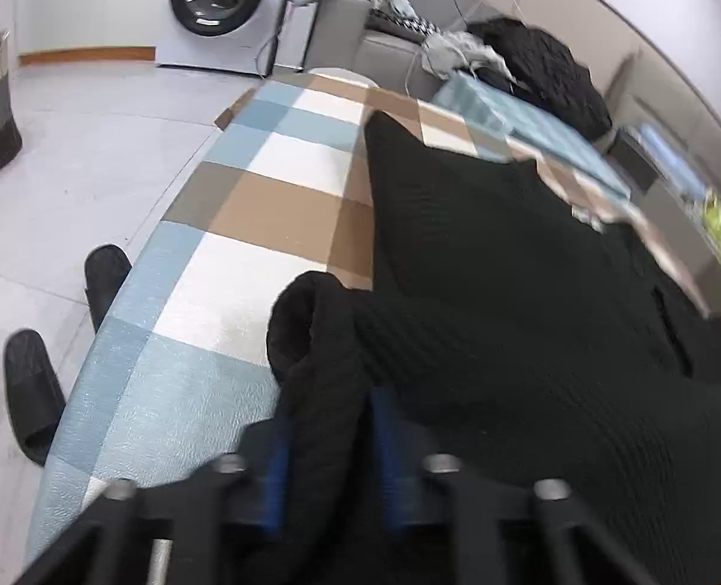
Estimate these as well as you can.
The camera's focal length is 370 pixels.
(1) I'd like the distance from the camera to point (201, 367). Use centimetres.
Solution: 14 cm
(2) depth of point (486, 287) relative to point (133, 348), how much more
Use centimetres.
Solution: 7 cm
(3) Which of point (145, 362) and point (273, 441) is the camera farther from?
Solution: point (145, 362)
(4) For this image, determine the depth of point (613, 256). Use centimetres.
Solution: 32 cm
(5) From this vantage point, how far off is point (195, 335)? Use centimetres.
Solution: 15 cm
